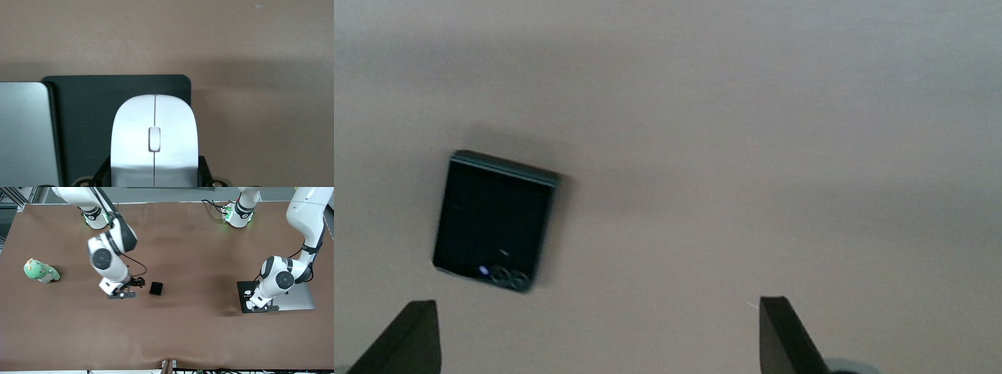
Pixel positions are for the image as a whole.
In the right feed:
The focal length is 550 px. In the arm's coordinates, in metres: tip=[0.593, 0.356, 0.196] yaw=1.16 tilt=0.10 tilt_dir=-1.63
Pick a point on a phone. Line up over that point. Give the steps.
Phone: pixel (495, 221)
Going straight down, the gripper lands at: (644, 158)
Gap right in the image ≈ -0.097 m
Gap up in the image ≈ -0.041 m
Image right, in the arm's axes = (cos(yaw), sin(yaw)) = (cos(1.16), sin(1.16)) = (0.399, 0.917)
Image up, in the arm's axes = (-sin(yaw), cos(yaw)) = (-0.917, 0.399)
Move = gap right × image right + gap up × image up = -0.097 × (0.399, 0.917) + (-0.041) × (-0.917, 0.399) = (-0.001, -0.105) m
Target = tip + move = (0.593, 0.356) + (-0.001, -0.105) = (0.592, 0.251) m
Distance to move = √((-0.001)² + (-0.105)²) = 0.105 m
Already lined up (within 0.02 m)? 0.105 ≥ 0.02, so no
